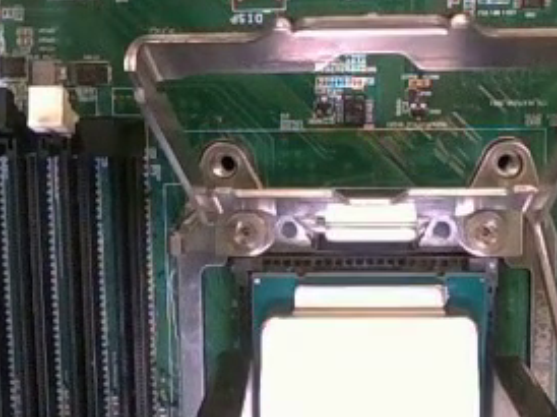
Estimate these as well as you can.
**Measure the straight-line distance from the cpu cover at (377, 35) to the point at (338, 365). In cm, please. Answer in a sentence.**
A straight line from the cpu cover at (377, 35) to the point at (338, 365) would be 6.3 cm long.

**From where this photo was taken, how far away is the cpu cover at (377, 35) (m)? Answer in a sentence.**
From the viewpoint of this photo, the cpu cover at (377, 35) is 0.138 m away.

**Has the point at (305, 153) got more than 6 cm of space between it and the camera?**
Yes

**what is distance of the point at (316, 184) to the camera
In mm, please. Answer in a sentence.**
Relative to the camera, the point at (316, 184) sits at a depth of 159 mm.

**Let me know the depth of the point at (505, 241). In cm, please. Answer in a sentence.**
The camera is separated from the point at (505, 241) by 15.2 cm.

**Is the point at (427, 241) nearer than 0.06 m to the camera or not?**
No

